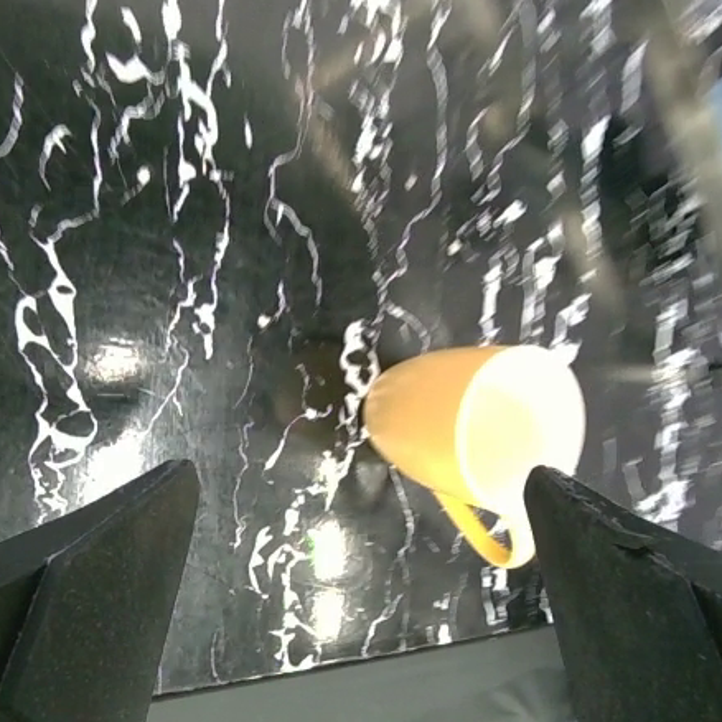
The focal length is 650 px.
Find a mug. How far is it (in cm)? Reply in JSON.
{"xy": [464, 419], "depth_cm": 28.7}
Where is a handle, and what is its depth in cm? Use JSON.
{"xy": [487, 553], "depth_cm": 34.0}
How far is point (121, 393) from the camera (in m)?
0.306
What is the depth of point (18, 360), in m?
0.282
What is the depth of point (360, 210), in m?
0.366
